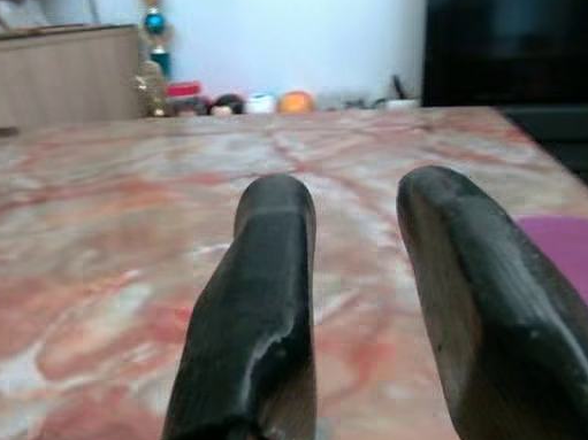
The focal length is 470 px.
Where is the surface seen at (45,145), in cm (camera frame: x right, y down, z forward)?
(-41.3, -12.5, 77.7)

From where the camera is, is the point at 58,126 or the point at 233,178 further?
the point at 58,126

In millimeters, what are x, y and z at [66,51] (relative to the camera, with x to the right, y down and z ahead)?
(-535, -398, 1090)

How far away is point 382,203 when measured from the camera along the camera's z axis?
0.454 metres

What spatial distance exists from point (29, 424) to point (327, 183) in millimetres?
357

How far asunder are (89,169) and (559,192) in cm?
57.8

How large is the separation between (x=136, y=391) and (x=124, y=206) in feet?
0.935

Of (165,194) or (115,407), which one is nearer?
(115,407)

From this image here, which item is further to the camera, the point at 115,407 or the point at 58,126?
the point at 58,126

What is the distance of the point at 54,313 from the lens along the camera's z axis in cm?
32.9

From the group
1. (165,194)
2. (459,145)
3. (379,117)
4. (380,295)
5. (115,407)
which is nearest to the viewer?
(115,407)

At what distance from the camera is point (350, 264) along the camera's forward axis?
355mm

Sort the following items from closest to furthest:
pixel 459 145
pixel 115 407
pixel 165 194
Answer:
1. pixel 115 407
2. pixel 165 194
3. pixel 459 145

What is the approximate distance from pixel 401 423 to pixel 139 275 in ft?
0.759

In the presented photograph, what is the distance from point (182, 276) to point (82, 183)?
302 mm

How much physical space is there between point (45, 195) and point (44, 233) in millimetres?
119

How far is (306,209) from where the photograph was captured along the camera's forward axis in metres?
0.090

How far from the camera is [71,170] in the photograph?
2.105ft

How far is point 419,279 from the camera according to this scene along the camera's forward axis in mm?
96

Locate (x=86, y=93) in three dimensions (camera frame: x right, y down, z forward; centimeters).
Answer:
(-52.1, -31.9, 117.0)

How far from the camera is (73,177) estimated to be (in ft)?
1.994

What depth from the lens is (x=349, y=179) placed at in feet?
1.719

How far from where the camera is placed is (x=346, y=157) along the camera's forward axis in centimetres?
59.5
